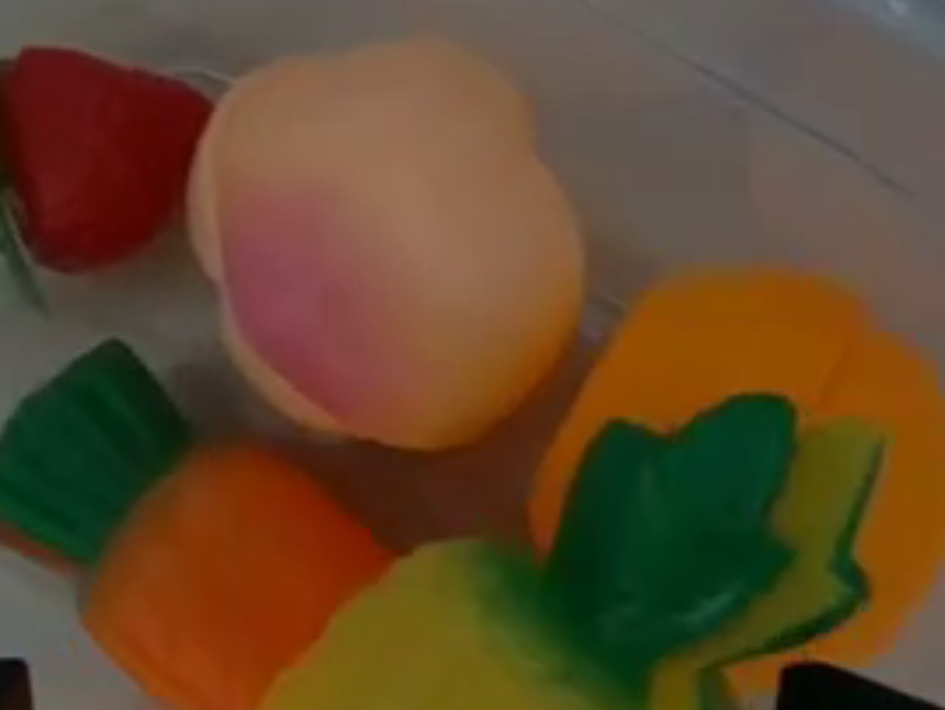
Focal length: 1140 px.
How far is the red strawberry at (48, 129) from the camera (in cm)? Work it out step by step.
True size ≈ 3.2 cm
Endpoints: (10, 269), (71, 50)
Size in the image = √((71 - 10)² + (269 - 50)²) = 227 px
Distance = focal length · true size / size in the image = 1140 · 3.2 / 227 = 16.1 cm
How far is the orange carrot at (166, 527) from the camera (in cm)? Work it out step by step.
True size ≈ 3.1 cm
Endpoints: (84, 620), (240, 445)
Size in the image = √((240 - 84)² + (620 - 445)²) = 234 px
Distance = focal length · true size / size in the image = 1140 · 3.1 / 234 = 15.1 cm
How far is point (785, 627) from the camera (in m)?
0.102
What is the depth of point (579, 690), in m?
0.107
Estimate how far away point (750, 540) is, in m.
0.101
